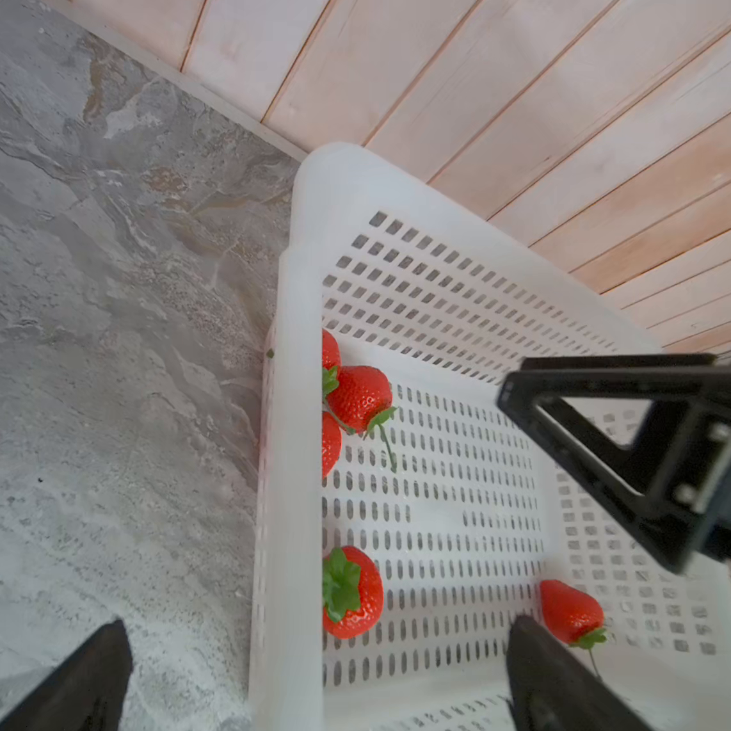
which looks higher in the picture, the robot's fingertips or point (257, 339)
point (257, 339)

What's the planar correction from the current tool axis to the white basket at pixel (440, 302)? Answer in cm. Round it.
7 cm right and 2 cm up

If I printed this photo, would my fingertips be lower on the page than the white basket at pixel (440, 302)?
yes

